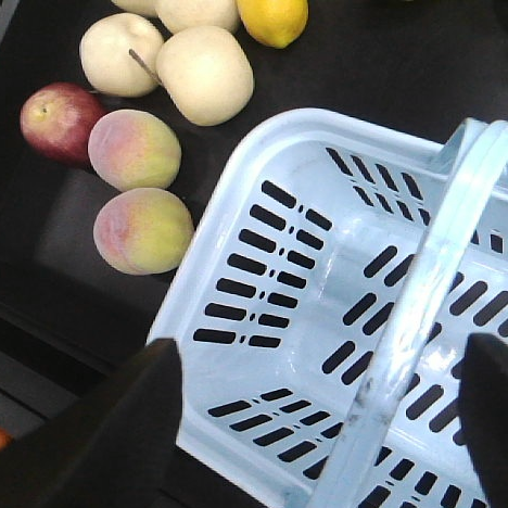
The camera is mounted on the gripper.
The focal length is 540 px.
1. Is the red apple to the right of the handle or to the left of it, in the image?
(A) left
(B) right
(A)
2. With respect to the handle, is the basket at 355,244 on the right or the left as seen in the photo?
(A) right
(B) left
(B)
3. To end up at the handle, does the red apple have to move farther from the camera or closer to it?
(A) closer
(B) farther
(A)
4. Compared with the handle, is the basket at 355,244 closer to the camera or farther from it?
(A) farther
(B) closer
(A)
5. Is the 10 cm finger gap wide enough to fit the red apple?
(A) Yes
(B) No
(A)
6. quick one: in the image, would the handle go down or up to get to the basket at 355,244?
(A) up
(B) down
(B)
7. To bring the basket at 355,244 over to the red apple, does the robot need to move it down or up in the image?
(A) up
(B) down
(A)
